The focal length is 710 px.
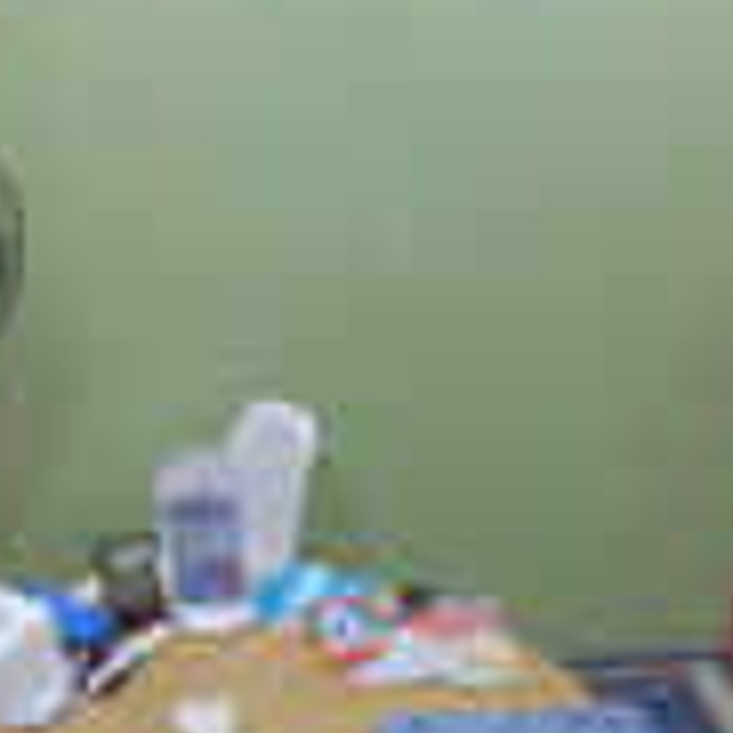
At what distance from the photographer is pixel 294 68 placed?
1406 mm

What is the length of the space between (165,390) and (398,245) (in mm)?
602

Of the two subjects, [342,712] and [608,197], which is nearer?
[342,712]

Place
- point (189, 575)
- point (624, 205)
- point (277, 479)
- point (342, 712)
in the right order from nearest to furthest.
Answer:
point (342, 712) < point (189, 575) < point (277, 479) < point (624, 205)

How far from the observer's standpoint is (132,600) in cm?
79.0

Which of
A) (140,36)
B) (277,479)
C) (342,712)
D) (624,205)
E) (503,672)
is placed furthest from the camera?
(624,205)

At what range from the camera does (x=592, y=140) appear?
1463 mm

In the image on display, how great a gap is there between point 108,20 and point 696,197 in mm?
1415

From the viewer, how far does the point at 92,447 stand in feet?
5.20

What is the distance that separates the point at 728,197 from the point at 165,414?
1.40m

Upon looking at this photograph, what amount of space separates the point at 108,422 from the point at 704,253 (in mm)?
1442

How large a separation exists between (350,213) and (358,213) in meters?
0.02

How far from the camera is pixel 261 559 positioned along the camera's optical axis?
121.4 cm

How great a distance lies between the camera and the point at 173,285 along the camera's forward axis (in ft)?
4.95

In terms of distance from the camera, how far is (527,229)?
1511mm

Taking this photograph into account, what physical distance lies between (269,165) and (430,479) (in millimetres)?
813

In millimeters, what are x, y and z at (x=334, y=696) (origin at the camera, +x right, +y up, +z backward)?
(-46, -346, -700)

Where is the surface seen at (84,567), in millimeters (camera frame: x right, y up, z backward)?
(-745, -460, -1656)

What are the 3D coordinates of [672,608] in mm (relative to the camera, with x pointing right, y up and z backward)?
(864, -676, -1787)

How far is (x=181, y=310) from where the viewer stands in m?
1.52

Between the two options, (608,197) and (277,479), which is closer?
(277,479)

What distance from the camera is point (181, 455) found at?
1.60 meters

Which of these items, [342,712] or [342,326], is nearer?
[342,712]
